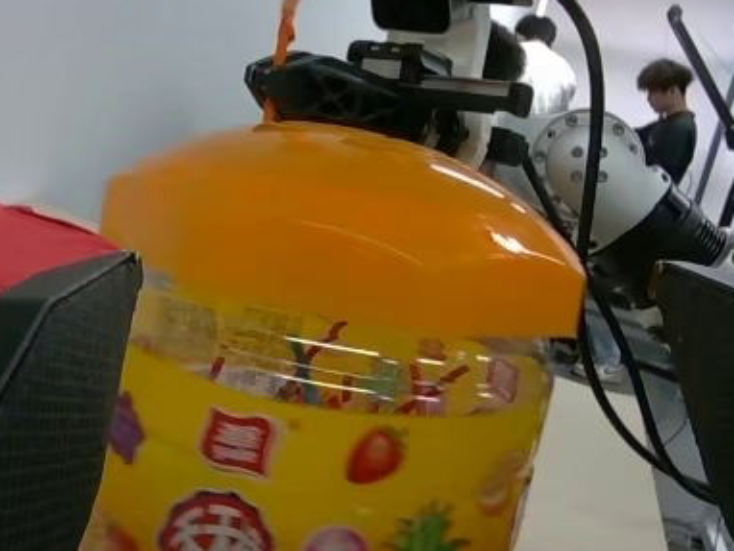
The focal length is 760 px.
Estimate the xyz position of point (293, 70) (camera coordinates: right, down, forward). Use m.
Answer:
(-0.027, -0.074, 0.270)

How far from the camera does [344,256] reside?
154 mm

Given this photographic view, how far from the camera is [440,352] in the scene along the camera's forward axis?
6.29 inches

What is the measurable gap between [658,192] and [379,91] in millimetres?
165

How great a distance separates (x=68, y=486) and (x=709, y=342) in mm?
72

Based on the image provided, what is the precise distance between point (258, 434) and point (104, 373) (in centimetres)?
7.4

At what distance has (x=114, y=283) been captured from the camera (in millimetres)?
92

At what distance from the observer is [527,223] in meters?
0.173

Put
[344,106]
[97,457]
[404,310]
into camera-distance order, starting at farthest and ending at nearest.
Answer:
[344,106]
[404,310]
[97,457]

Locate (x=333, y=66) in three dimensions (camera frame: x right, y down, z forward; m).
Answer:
(-0.013, -0.078, 0.277)

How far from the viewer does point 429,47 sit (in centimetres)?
30.6

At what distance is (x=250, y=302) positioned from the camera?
0.518ft

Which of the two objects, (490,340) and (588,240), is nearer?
(490,340)

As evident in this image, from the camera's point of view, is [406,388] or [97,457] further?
[406,388]

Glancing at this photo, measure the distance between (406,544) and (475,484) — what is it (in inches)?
0.77

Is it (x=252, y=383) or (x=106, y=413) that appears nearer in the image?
(x=106, y=413)

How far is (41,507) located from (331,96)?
228 mm

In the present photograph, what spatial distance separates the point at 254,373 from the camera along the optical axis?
157 mm

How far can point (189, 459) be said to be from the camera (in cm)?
16.0

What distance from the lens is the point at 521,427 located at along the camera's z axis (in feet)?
0.567

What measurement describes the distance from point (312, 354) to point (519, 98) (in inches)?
6.31

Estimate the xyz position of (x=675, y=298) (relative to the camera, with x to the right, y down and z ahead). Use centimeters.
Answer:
(4.0, 0.3, 9.9)

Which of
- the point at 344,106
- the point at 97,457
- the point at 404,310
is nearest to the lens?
the point at 97,457
